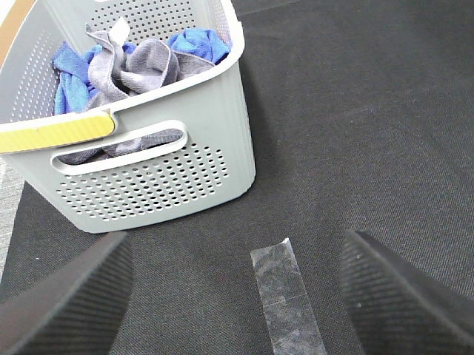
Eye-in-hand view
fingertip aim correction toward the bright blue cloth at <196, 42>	left: 4.8 cm and up: 4.6 cm
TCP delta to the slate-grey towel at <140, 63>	left: 12.0 cm, up: 2.1 cm and forward: 40.0 cm
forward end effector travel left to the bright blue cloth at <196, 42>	43.8 cm
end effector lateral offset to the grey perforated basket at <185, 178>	left: 4.8 cm
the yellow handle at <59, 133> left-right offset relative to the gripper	left: 13.6 cm
